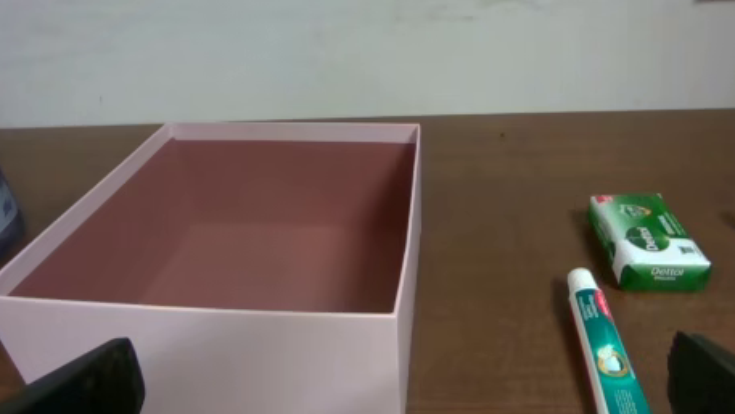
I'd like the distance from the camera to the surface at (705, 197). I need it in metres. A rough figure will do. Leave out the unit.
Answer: 0.44
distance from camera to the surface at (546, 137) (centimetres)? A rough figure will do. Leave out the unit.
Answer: 56
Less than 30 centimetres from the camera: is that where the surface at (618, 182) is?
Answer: no
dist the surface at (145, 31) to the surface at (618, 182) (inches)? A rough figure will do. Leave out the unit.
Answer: 21
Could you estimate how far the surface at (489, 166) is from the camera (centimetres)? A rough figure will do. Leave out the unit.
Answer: 51
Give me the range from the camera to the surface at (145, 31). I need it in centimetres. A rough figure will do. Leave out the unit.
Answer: 59
